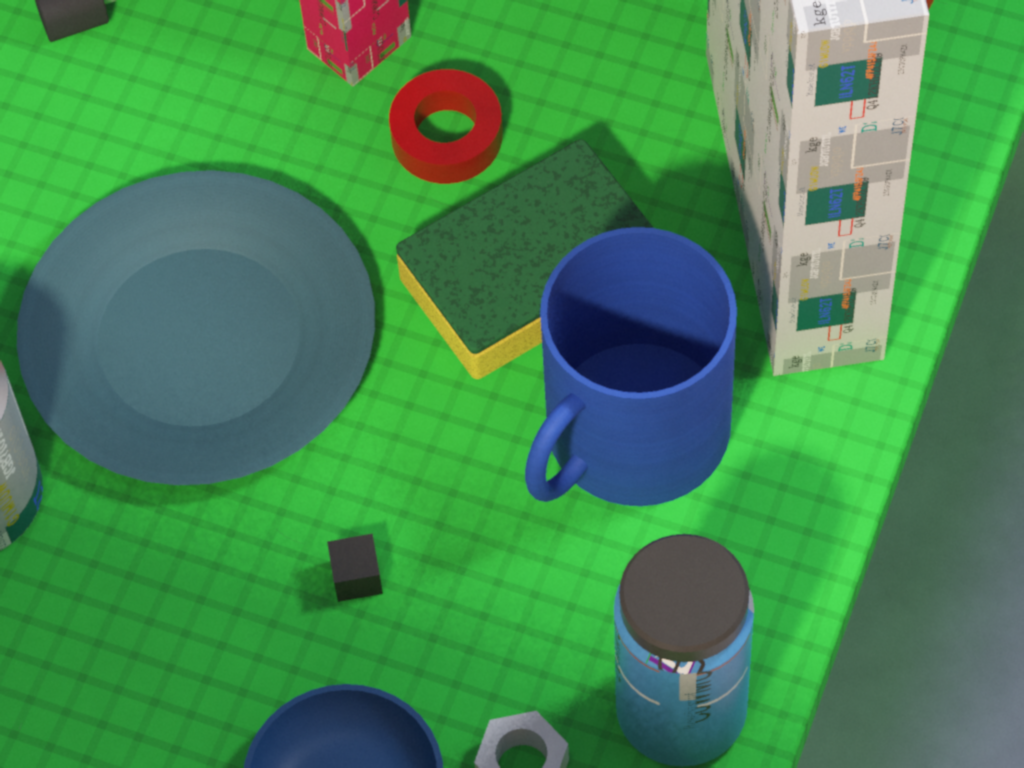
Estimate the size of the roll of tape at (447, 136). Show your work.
Actual size ≈ 6.1 cm
Opposite edges: (439, 70), (453, 182)
Apparent size = √((453 - 439)² + (182 - 70)²) = 113 px
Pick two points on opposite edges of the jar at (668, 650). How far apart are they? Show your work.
Actual size ≈ 6.0 cm
Opposite edges: (615, 650), (750, 650)
Apparent size = 750 - 615 = 135 px
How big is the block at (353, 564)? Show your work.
Actual size ≈ 3.0 cm
Opposite edges: (349, 537), (360, 597)
Apparent size = √((360 - 349)² + (597 - 537)²) = 61 px
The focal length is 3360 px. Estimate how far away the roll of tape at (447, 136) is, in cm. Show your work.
Depth = focal length × actual size / apparent size = 3360 × 6.1 / 113 = 181.4 cm
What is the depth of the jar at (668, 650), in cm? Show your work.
Depth = focal length × actual size / apparent size = 3360 × 6.0 / 135 = 149.3 cm
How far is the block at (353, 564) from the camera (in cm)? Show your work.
Depth = focal length × actual size / apparent size = 3360 × 3.0 / 61 = 165.2 cm
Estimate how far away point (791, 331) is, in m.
1.635
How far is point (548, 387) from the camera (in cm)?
159.9
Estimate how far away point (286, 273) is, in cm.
170.5
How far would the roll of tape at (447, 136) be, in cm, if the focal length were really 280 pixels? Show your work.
Depth = focal length × actual size / apparent size = 280 × 6.1 / 113 = 15.1 cm
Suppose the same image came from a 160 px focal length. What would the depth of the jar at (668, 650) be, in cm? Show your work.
Depth = focal length × actual size / apparent size = 160 × 6.0 / 135 = 7.1 cm
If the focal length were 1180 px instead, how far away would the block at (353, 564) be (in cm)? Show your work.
Depth = focal length × actual size / apparent size = 1180 × 3.0 / 61 = 58.0 cm
